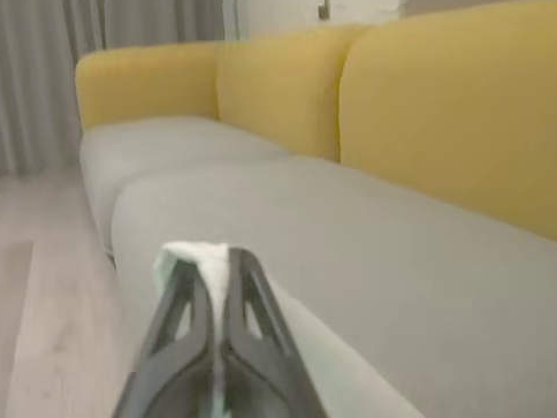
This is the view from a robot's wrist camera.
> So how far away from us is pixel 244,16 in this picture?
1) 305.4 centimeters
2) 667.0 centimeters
1
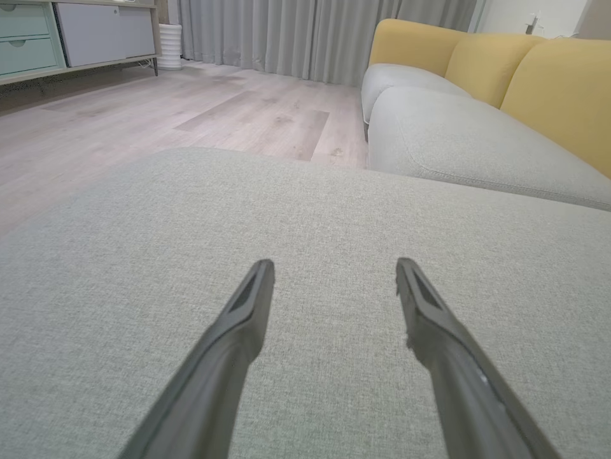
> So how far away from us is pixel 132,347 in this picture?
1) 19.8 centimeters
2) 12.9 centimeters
1
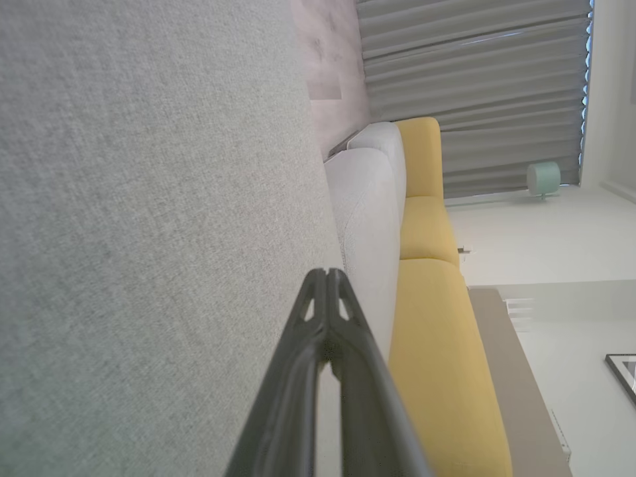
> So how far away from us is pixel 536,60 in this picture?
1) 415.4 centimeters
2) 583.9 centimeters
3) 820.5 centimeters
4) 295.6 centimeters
4
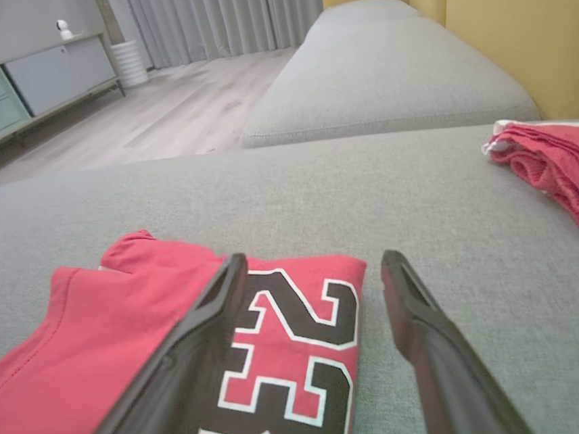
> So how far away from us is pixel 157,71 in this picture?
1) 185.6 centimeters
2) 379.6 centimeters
2
